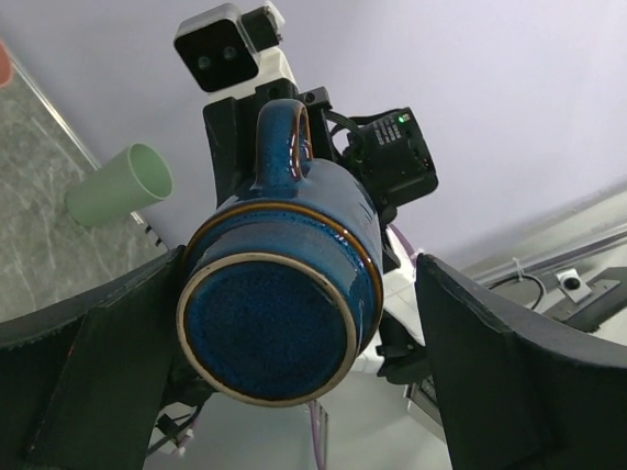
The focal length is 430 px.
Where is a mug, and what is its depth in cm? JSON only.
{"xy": [282, 299], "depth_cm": 11.4}
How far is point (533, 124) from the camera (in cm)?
74.4
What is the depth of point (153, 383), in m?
0.118
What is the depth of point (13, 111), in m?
0.578
